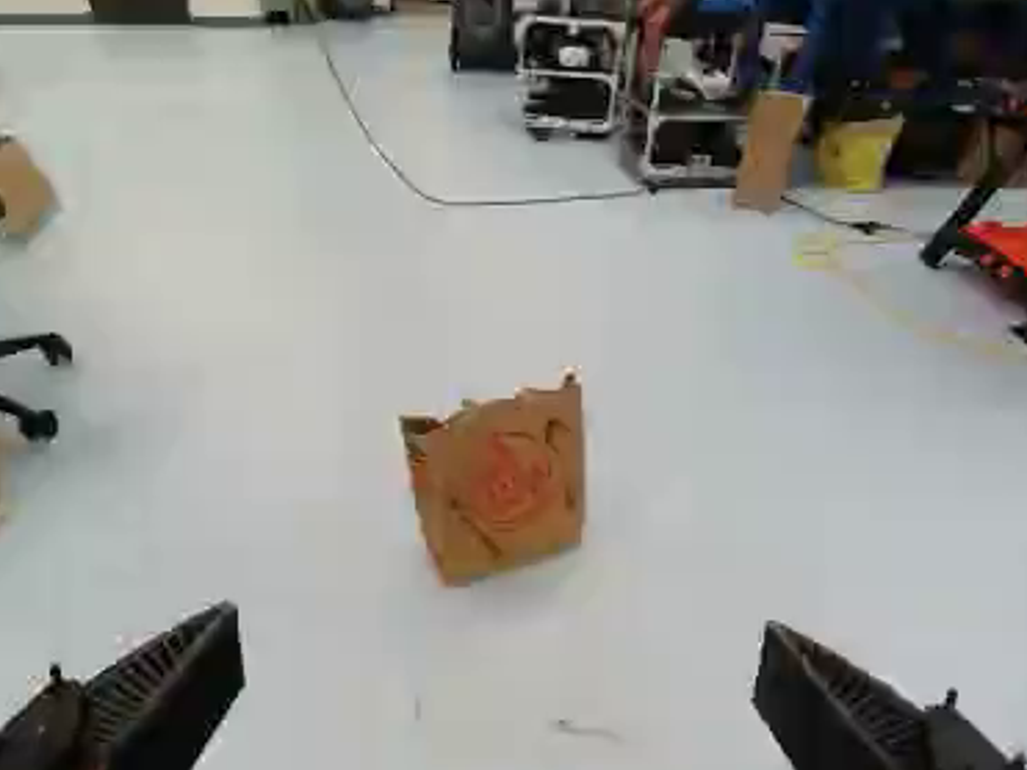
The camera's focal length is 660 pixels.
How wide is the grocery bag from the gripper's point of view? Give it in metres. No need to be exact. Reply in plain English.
I'd put it at 0.3 metres.

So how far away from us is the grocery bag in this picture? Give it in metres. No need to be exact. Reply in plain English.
It's about 1.2 metres away.

